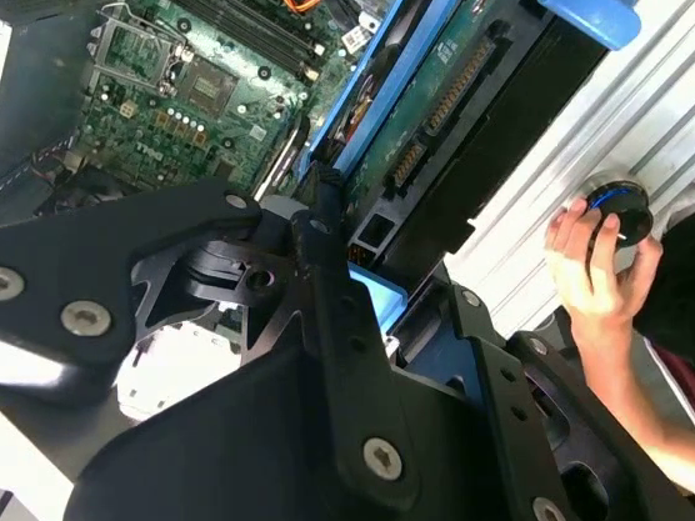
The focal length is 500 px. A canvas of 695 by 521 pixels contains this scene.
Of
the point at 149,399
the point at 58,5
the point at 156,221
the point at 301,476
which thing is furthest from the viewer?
the point at 149,399

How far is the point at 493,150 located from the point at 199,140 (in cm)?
38.3

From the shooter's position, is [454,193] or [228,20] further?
[228,20]

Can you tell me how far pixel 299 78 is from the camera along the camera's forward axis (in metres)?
0.409

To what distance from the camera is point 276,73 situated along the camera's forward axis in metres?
0.420

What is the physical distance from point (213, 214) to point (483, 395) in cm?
6.2

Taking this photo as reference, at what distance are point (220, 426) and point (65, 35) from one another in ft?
1.239

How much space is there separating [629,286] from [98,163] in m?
0.535

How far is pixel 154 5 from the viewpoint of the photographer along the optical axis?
390 mm

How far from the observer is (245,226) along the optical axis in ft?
0.357

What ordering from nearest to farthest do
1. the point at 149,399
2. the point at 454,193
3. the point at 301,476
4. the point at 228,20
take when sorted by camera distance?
1. the point at 301,476
2. the point at 454,193
3. the point at 228,20
4. the point at 149,399

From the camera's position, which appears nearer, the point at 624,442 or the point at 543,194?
the point at 624,442

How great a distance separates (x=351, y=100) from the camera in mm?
175

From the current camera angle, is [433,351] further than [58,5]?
No

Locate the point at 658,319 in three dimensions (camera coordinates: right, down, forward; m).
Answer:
(0.501, 0.094, 0.808)

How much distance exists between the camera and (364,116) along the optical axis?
0.152m

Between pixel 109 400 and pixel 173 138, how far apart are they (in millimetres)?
427

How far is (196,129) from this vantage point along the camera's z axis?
1.468ft

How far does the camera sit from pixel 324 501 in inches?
2.46

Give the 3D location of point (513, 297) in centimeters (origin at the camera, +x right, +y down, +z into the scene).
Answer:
(19.2, 4.3, 58.0)

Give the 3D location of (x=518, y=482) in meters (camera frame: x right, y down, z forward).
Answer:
(0.024, 0.032, 0.072)

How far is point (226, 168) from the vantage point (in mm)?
468

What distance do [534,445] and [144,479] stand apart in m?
0.059
